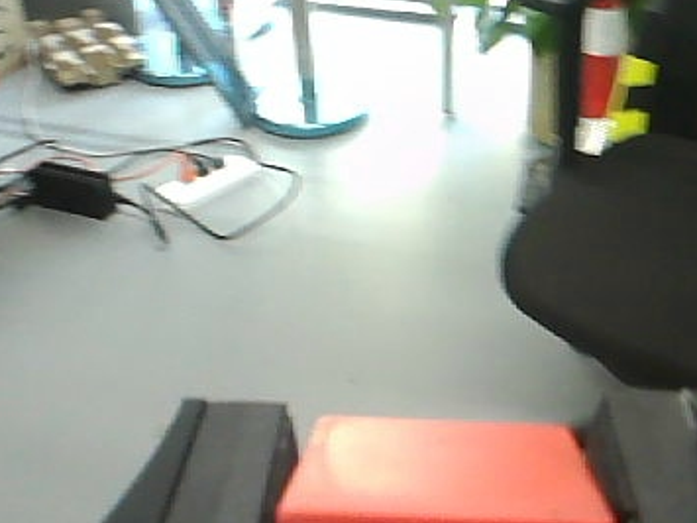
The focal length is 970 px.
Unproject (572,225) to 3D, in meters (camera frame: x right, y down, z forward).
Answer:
(0.256, -0.041, 1.097)

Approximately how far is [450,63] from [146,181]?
0.769m

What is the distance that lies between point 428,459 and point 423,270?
1697mm

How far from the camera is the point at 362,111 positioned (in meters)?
2.313

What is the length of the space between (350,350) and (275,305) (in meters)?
0.186

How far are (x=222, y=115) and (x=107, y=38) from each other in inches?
19.81

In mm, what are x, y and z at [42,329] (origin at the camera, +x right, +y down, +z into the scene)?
(-518, 113, 1730)

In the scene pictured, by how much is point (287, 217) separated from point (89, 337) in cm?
46.4

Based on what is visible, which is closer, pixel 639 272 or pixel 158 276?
pixel 639 272

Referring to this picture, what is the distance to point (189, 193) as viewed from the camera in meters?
2.072

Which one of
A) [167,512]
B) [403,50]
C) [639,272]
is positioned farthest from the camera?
[403,50]

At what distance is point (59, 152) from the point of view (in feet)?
7.332

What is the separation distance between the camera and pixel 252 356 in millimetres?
1626

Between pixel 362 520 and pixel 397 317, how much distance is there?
5.241 feet

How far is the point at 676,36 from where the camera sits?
142.3 cm

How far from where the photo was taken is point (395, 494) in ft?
0.298

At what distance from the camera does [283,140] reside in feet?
7.341

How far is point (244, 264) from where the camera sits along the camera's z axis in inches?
72.67

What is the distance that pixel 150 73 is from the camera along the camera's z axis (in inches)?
98.95

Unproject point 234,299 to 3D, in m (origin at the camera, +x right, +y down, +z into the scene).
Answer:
(-0.200, 0.067, 1.758)

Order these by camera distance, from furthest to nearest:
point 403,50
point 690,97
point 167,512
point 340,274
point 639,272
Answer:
point 403,50, point 340,274, point 690,97, point 639,272, point 167,512

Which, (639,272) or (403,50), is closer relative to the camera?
(639,272)

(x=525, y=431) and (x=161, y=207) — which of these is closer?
(x=525, y=431)
